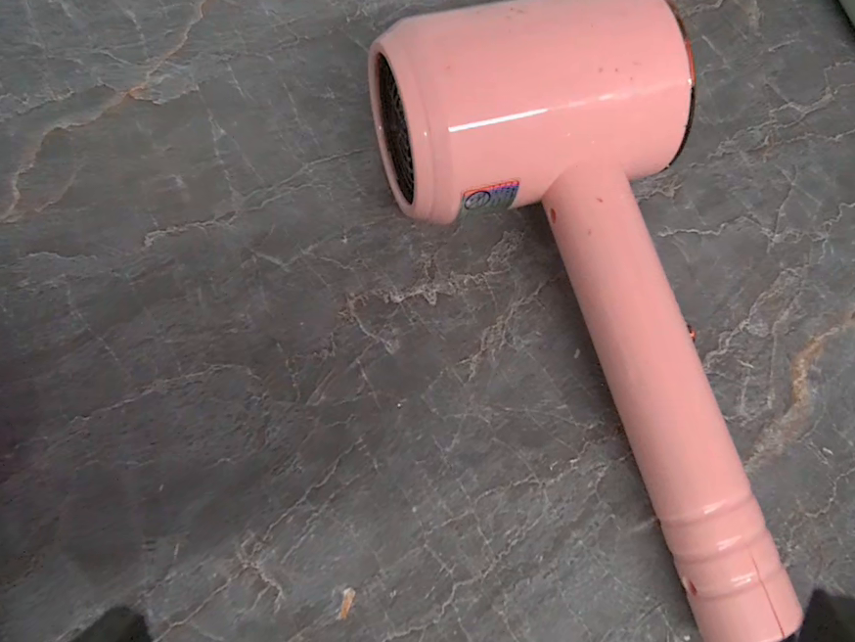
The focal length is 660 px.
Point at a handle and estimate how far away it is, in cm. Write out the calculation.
Location: (736, 582)
Edges: (623, 425), (711, 390)
Size in pixels = √((711 − 623)² + (425 − 390)²) = 95 px
Real size ≈ 3.3 cm
Depth = focal length × real size ÷ size in pixels = 660 × 3.3 ÷ 95 = 22.9 cm
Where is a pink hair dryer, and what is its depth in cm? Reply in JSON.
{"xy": [534, 97], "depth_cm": 23.4}
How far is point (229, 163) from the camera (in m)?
0.27
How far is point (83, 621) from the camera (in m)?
0.20
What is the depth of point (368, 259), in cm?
26.6
